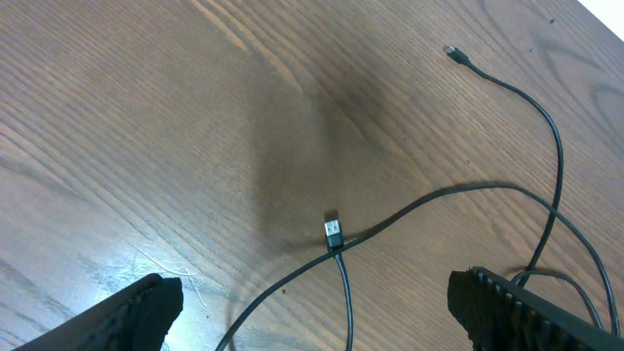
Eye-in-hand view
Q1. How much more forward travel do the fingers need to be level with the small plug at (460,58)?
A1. Around 30.3 cm to go.

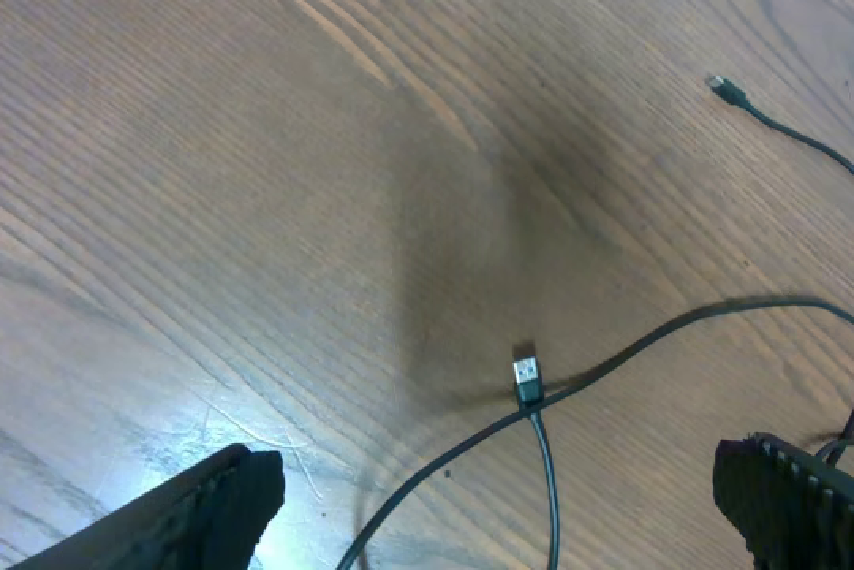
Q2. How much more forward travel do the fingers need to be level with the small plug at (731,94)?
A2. Around 30.5 cm to go.

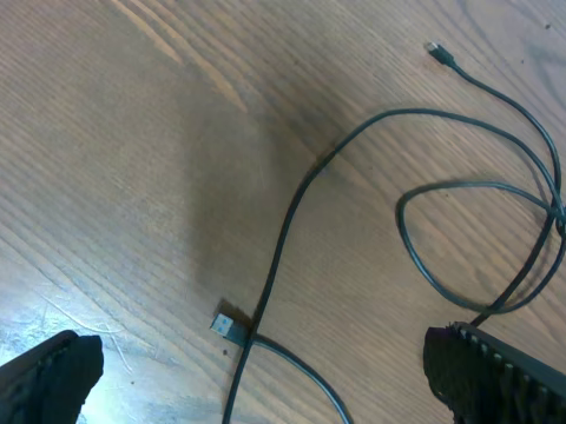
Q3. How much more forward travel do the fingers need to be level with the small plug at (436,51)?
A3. Around 31.6 cm to go.

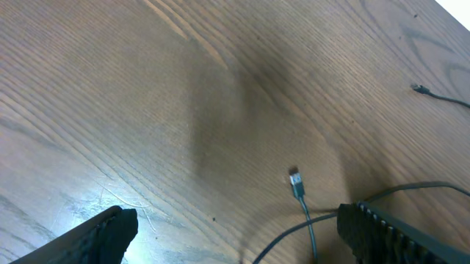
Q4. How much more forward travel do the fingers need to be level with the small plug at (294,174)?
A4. Around 17.6 cm to go.

